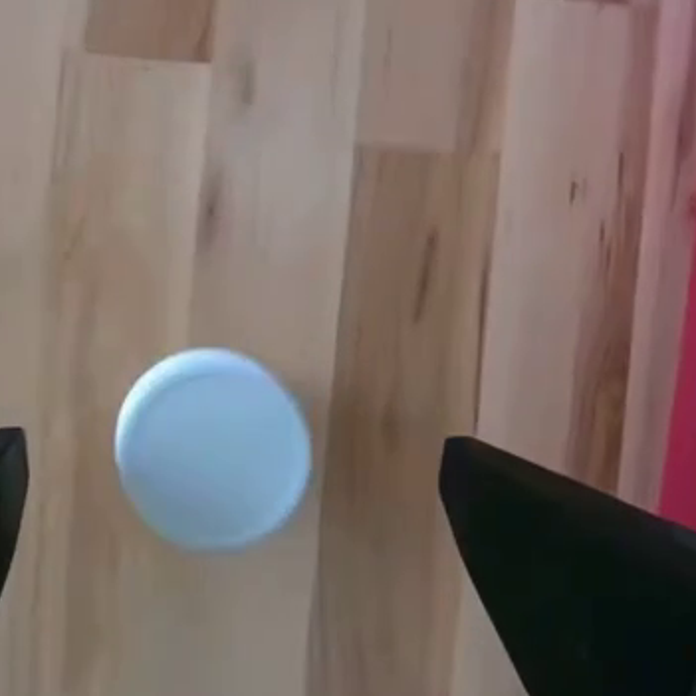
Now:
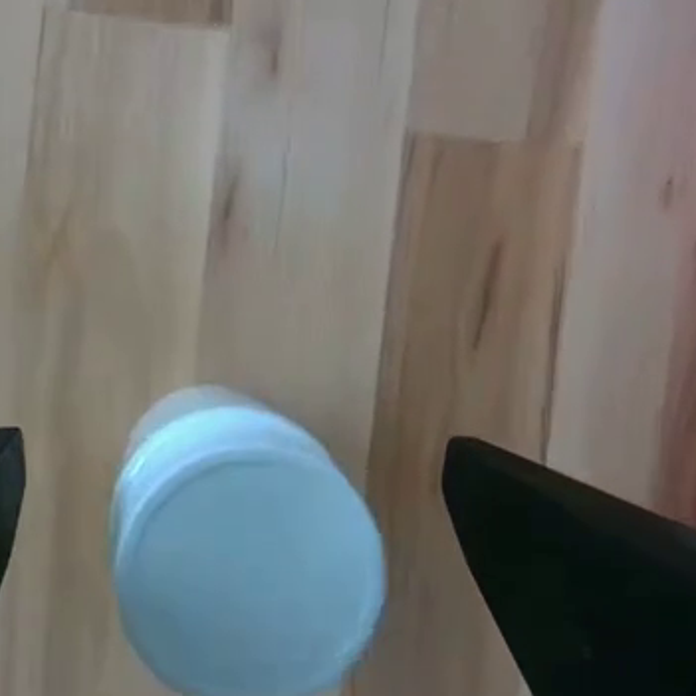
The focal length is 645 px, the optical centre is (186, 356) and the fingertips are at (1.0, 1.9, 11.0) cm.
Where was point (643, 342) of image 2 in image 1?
[557, 316]
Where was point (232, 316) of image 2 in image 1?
[217, 296]
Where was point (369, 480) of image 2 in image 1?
[330, 438]
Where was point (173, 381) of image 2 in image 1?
[169, 349]
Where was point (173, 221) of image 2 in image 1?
[168, 218]
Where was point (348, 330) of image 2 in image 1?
[310, 309]
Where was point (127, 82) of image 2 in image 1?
[130, 108]
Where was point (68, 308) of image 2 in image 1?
[84, 294]
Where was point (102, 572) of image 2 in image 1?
[113, 505]
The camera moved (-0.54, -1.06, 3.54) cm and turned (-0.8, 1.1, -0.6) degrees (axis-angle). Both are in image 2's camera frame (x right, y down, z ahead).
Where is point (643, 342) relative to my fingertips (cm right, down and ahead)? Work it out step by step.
In image 1: (557, 316)
Lens distortion: small
With the camera's turn undone = (557, 316) rotated by (0.8, -1.1, 0.6) degrees = (541, 311)
Parallax in x = 541 - 643 = -102 px
Pixels from centre = 541 - 186 = 355 px
Depth = (focal length * move right - pixels from centre * move ahead) / parallax = (645 * (-0.54) - 355 * 3.54) / (-102) = (-348.3 - 1256.7) / (-102) = -1605 / (-102) = 15.7 cm
Right of the camera = (x - centre x) * depth / focal length = (643 - 186) * 15.7 / 645 = 11.1 cm
Down from the camera = (y - centre y) * depth / focal length = (342 - 356) * 15.7 / 645 = -0.3 cm
From the fingertips = (right, down, depth) - fingertips = (11.1, -0.3, 15.7) - (1.0, 1.9, 11.0) = (10.1, -2.2, 4.7) cm
If I closed now, would that point be between the fingertips? no
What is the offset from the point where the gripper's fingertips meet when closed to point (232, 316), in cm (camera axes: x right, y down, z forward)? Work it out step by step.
In image 1: (217, 296)
Lens distortion: small
With the camera's turn undone = (217, 296) rotated by (0.8, -1.1, 0.6) degrees = (205, 287)
Parallax in y = 287 - 316 = -29 px
Pixels from centre = 287 - 356 = -69 px
Depth = (focal length * move down - pixels from centre * move ahead) / parallax = (645 * (-1.06) - (-69) * 3.54) / (-29) = (-683.7 - (-244.26)) / (-29) = -439.44 / (-29) = 15.2 cm
Right of the camera = (x - centre x) * depth / focal length = (232 - 186) * 15.2 / 645 = 1.1 cm
Down from the camera = (y - centre y) * depth / focal length = (316 - 356) * 15.2 / 645 = -0.9 cm
From the fingertips = (right, down, depth) - fingertips = (1.1, -0.9, 15.2) - (1.0, 1.9, 11.0) = (0.1, -2.8, 4.2) cm
If I closed now, would that point be between the fingertips? no
